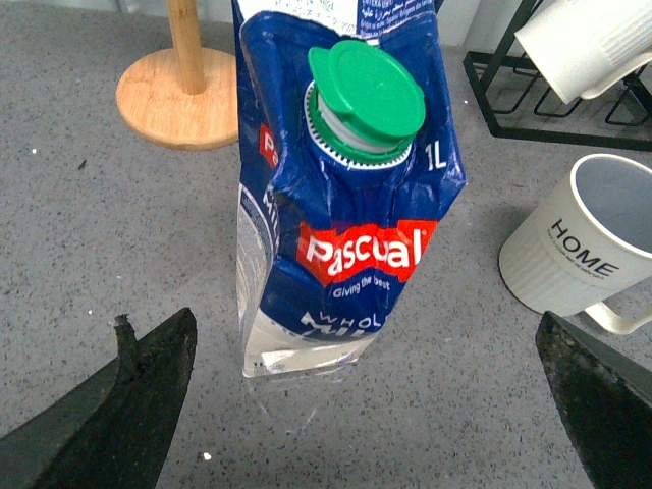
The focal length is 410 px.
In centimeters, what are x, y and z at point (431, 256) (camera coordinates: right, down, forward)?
(8.4, 0.4, 32.3)

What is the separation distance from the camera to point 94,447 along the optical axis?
6.4 centimetres

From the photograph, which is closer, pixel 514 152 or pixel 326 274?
pixel 326 274

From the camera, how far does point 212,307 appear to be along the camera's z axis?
0.272 meters

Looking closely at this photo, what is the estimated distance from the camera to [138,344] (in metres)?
0.082

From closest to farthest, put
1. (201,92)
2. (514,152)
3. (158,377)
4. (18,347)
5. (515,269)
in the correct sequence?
1. (158,377)
2. (18,347)
3. (515,269)
4. (201,92)
5. (514,152)

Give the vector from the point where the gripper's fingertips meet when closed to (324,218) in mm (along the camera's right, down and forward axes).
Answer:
(-10, -27, 2)

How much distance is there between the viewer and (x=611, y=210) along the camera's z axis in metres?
0.295

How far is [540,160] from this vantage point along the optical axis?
1.362ft

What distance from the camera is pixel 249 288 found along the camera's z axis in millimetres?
237

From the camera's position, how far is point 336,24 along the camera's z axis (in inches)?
4.41

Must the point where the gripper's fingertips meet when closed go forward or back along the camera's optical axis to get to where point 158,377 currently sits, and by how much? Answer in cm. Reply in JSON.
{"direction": "back", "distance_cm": 2.0}

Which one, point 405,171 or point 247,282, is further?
point 247,282

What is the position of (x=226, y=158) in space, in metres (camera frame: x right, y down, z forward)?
(-0.083, -0.078, 0.345)

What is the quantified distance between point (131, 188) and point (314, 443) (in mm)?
227

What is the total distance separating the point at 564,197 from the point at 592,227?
28 millimetres

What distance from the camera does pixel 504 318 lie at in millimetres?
304

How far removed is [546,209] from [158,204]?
0.278 metres

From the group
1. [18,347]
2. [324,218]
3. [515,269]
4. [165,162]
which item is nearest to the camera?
[324,218]

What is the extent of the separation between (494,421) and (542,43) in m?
0.304

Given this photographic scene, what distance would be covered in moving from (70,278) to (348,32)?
24.5 cm

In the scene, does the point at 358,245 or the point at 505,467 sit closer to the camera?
the point at 358,245

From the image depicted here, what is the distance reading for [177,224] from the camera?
302mm

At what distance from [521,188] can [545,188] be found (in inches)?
1.12

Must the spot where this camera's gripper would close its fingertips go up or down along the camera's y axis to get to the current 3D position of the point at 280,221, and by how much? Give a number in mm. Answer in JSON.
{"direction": "up", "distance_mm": 27}

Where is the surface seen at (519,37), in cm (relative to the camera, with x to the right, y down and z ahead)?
(17.1, -18.9, 35.6)

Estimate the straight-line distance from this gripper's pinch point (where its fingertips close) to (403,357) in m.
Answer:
0.186
